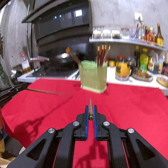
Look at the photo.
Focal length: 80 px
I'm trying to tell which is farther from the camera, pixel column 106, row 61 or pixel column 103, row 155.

pixel column 106, row 61

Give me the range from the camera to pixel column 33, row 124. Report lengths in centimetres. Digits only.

24.2

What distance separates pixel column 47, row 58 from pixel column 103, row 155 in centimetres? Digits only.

76.1

